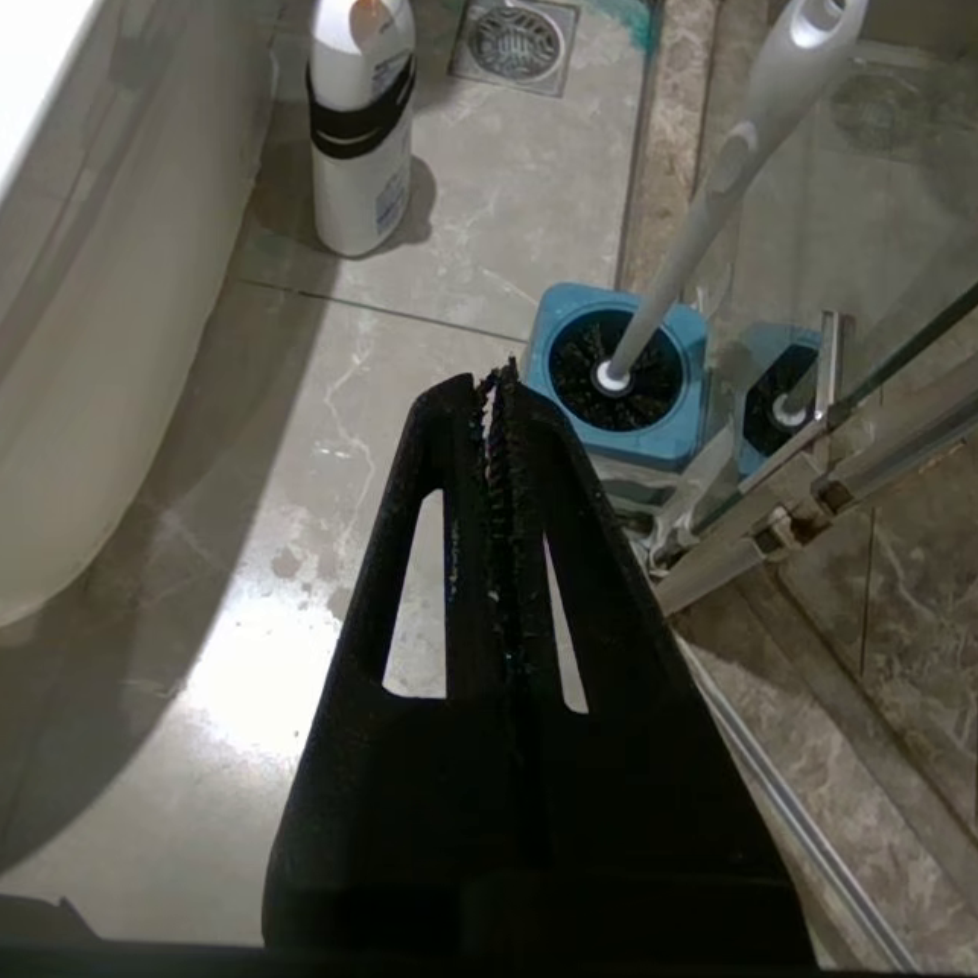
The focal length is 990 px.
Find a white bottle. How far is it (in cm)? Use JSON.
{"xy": [359, 92], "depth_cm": 60.0}
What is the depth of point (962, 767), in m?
0.64
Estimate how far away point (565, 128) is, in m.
0.83
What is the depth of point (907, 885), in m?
0.59
